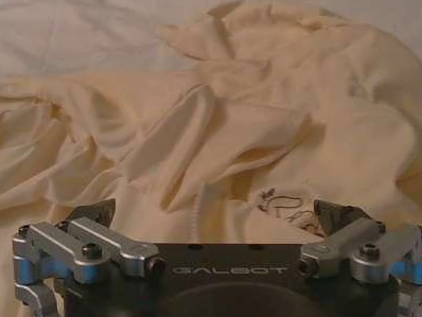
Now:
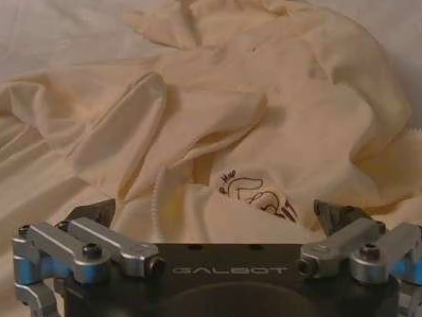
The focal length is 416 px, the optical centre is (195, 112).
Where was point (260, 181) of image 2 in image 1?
[299, 200]
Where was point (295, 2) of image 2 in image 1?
[329, 17]
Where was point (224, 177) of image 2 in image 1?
[263, 195]
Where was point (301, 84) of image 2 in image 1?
[340, 102]
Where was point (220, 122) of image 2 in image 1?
[258, 139]
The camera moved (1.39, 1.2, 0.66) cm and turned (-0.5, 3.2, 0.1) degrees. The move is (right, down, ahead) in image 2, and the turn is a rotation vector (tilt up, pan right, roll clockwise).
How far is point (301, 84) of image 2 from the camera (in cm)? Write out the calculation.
In image 1: (340, 102)
Lens distortion: small
Without the rotation = (340, 102) rotated by (0.5, -3.2, -0.1) degrees = (314, 98)
Shift in y = 98 - 84 = 14 px
Pixels from centre = 98 - 112 = -14 px
Depth = (focal length * move down - pixels from centre * move ahead) / shift = (416 * 1.2 - (-14) * 0.66) / 14 = (499.2 - (-9.24)) / 14 = 508.44 / 14 = 36.3 cm
